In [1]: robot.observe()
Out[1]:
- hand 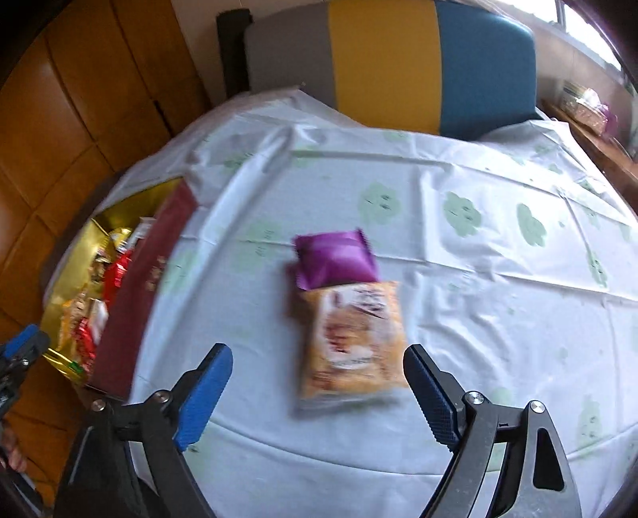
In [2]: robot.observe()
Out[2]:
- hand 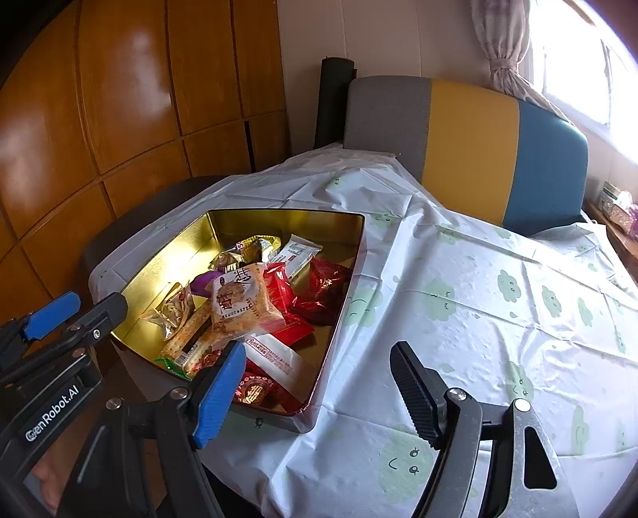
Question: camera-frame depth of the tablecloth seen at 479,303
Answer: 25.5 centimetres

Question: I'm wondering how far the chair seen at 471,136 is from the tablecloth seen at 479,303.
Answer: 79.8 centimetres

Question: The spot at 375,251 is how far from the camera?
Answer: 33.5 centimetres

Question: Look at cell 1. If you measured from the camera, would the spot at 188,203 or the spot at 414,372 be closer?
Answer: The spot at 414,372

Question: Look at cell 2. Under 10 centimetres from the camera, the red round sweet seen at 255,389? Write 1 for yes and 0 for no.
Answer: 0

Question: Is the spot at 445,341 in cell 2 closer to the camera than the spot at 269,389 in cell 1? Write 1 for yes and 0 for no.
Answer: 0

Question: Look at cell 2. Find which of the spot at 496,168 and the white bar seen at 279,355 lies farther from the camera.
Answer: The spot at 496,168

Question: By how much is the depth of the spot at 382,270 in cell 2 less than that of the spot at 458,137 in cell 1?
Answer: 33.3 centimetres

